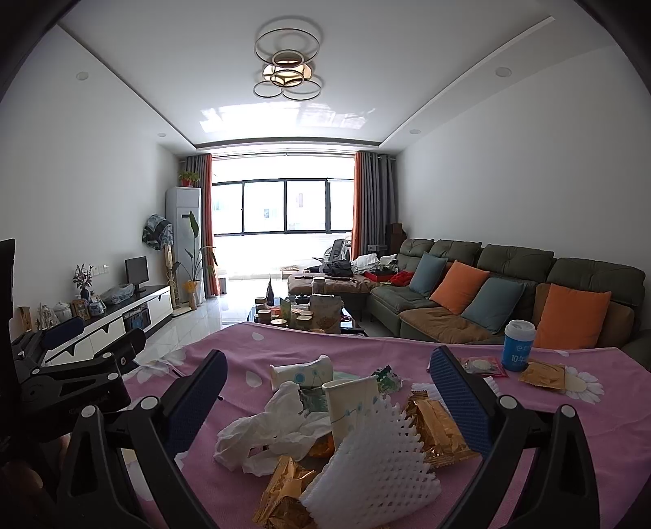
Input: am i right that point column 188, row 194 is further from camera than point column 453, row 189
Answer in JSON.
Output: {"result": true}
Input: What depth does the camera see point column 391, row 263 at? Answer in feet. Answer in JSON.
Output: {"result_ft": 10.2}
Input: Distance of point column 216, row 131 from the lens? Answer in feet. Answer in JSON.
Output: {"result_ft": 8.9}
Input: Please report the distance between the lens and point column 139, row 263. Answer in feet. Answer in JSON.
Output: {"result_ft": 7.4}
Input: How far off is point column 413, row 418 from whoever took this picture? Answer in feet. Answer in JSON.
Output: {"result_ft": 0.7}
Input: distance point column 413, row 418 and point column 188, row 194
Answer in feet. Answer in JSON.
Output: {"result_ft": 12.5}
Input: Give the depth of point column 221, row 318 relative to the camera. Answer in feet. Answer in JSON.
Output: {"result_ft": 9.2}
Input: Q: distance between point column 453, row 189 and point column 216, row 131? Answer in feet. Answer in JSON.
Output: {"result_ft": 10.2}
